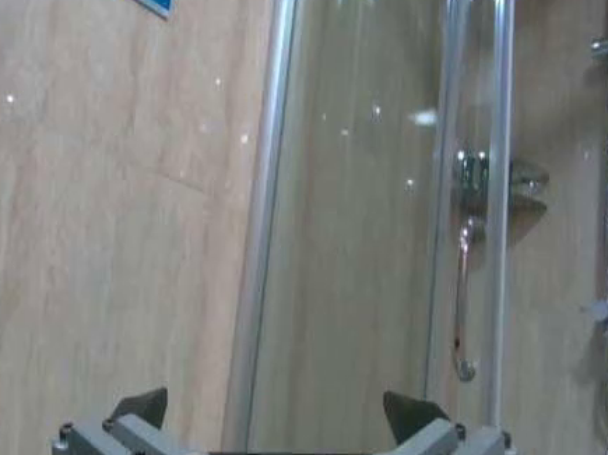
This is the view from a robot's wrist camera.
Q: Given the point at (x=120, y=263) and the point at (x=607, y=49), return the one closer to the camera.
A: the point at (x=120, y=263)
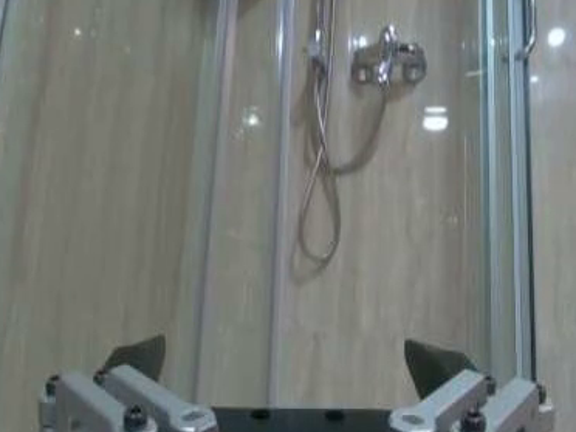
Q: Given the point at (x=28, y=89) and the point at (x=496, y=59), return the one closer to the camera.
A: the point at (x=28, y=89)
